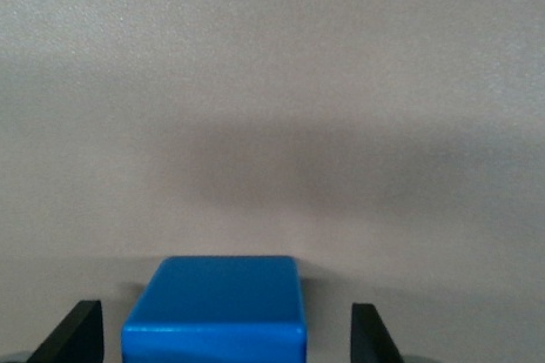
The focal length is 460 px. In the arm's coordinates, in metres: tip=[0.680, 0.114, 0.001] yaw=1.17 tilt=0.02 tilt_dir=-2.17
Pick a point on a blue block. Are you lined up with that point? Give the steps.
Blue block: pixel (215, 327)
Spot straight below the gripper: (231, 317)
Error right in the picture: about 0.000 m
Error up in the picture: about 0.021 m (as if seen from straight overhead; perspective puts the point's pixel below the landing spot)
Picture right, in the arm's axes = (cos(yaw), sin(yaw)) = (cos(1.17), sin(1.17)) = (0.390, 0.921)
Picture up, in the arm's axes = (-sin(yaw), cos(yaw)) = (-0.921, 0.390)
Move = error right * picture right + error up * picture up = 0.000 * (0.390, 0.921) + 0.021 * (-0.921, 0.390) = (-0.019, 0.008) m
Goal = tip + move = (0.680, 0.114) + (-0.019, 0.008) = (0.661, 0.122) m
Distance to move = sqrt((-0.019)^2 + 0.008^2) = 0.021 m
Lined up (within 0.02 m)? 0.021 >= 0.02, so no
